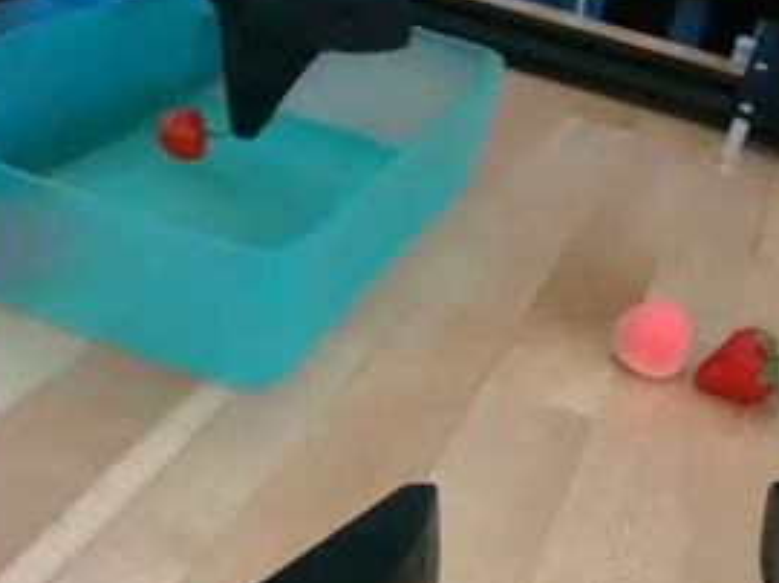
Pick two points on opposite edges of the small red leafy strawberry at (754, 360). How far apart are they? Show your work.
Real size ≈ 3.1 cm
Edges: (738, 399), (766, 333)
Size in the image = √((766 − 738)² + (399 − 333)²) = 72 px
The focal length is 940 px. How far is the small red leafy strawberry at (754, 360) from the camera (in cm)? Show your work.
Distance from the camera = focal length × real size ÷ size in the image = 940 × 3.1 ÷ 72 = 40.5 cm
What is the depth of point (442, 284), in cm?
43.3
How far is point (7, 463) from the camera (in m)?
0.30
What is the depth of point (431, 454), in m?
0.34
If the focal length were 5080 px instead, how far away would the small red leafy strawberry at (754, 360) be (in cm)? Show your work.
Distance from the camera = focal length × real size ÷ size in the image = 5080 × 3.1 ÷ 72 = 218.7 cm
